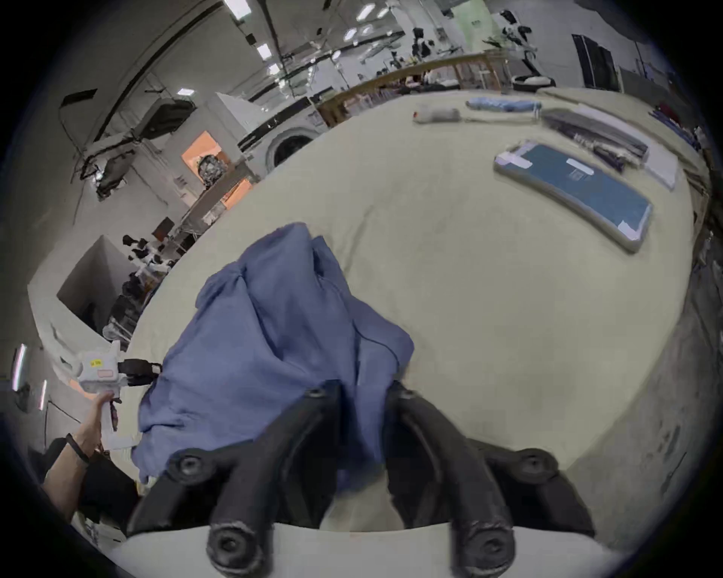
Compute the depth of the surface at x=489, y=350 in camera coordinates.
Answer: Approximately 9.3 cm
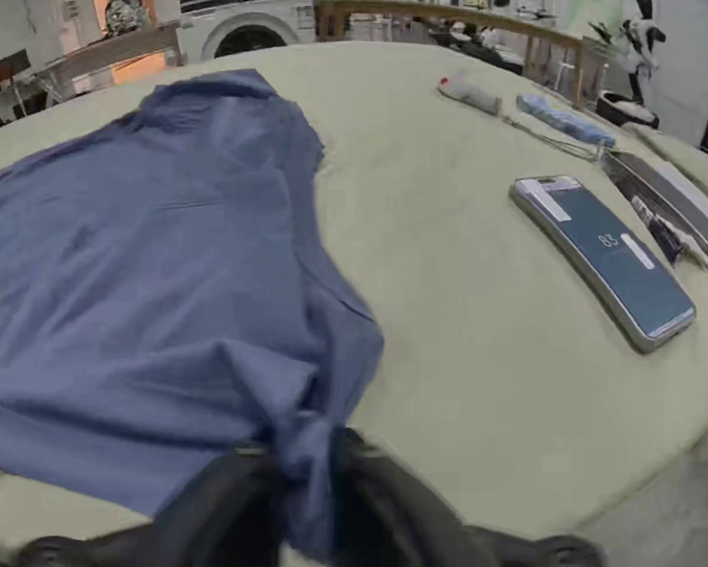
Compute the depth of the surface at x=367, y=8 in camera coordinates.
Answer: Approximately 120.0 cm
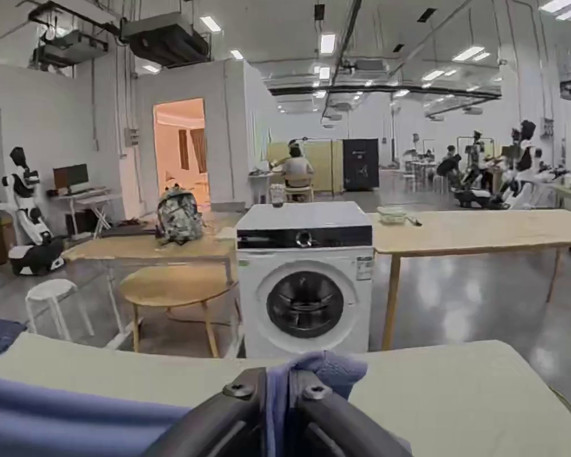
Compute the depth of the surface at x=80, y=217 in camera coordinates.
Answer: Approximately 484.0 cm
